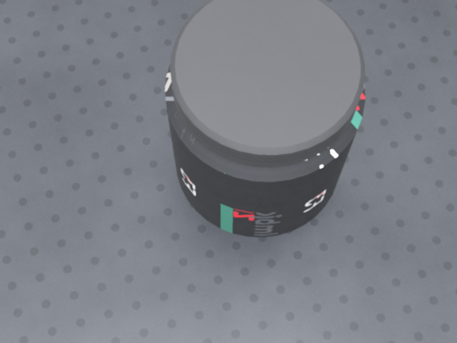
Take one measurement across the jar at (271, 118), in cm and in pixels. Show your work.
Actual size ≈ 7.6 cm
Opposite edges: (168, 118), (360, 118)
Size in pixels = 360 − 168 = 192 px
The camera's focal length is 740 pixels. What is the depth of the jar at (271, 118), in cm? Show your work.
Depth = focal length × actual size ÷ size in pixels = 740 × 7.6 ÷ 192 = 29.3 cm
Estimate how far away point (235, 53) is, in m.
0.282
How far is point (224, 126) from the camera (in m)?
0.270
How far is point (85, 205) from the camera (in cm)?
36.0
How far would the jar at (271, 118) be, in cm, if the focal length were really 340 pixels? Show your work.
Depth = focal length × actual size ÷ size in pixels = 340 × 7.6 ÷ 192 = 13.5 cm
